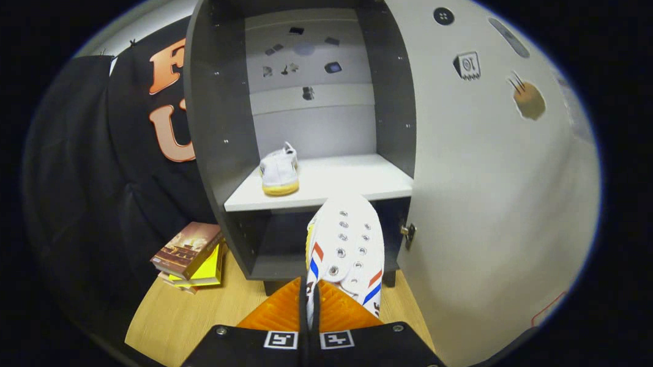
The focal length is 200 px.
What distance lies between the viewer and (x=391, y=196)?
35.3 cm

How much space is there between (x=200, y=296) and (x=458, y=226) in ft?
2.04

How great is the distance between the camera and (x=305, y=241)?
0.49m

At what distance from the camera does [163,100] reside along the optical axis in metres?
0.54

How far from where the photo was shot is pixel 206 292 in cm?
40.7

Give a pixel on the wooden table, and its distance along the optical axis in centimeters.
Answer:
(182, 316), 30.3 centimeters

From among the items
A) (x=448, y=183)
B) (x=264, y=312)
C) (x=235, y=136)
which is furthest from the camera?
(x=235, y=136)

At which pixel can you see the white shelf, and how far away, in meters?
[354, 181], 0.397 meters

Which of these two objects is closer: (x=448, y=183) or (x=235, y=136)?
(x=448, y=183)

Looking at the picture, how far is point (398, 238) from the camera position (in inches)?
17.79

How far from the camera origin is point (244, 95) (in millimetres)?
460

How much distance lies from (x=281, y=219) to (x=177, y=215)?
576 millimetres

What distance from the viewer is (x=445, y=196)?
247 mm

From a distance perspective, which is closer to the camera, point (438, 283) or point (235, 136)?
point (438, 283)

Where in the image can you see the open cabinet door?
[488, 200]

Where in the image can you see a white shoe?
(350,243)

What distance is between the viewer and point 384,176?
1.359 ft

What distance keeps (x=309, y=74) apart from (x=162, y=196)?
83.2 centimetres

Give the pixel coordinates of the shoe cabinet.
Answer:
(219, 150)

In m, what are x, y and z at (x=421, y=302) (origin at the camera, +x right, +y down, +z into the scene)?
(0.189, 0.253, 0.287)

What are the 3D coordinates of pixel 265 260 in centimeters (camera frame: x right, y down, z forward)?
(-14.1, 20.5, 42.0)

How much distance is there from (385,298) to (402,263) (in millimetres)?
126
